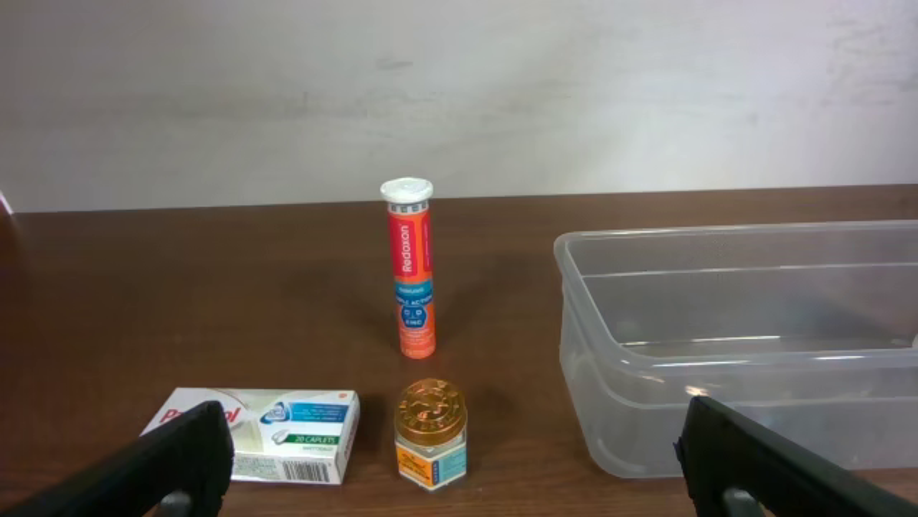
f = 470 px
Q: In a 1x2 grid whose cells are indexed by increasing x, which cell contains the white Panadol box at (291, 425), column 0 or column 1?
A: Column 0.
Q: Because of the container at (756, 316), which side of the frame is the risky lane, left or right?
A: Right.
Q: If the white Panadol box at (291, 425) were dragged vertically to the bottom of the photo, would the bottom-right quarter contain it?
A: No.
